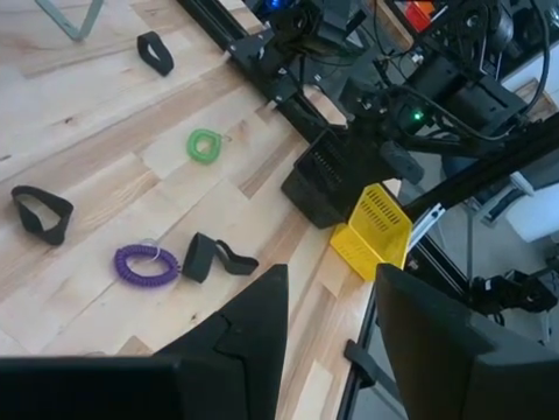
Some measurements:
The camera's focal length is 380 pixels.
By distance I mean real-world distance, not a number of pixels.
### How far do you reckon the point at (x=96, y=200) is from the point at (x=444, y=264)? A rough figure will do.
roughly 63 cm

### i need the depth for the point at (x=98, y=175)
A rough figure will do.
roughly 38 cm

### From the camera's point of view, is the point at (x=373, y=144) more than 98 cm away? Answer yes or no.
no

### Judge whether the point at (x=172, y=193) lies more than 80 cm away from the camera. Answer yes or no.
no

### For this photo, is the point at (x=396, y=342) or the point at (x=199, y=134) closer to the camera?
the point at (x=396, y=342)

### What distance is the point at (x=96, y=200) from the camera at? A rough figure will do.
roughly 37 cm

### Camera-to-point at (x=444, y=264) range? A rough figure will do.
roughly 73 cm

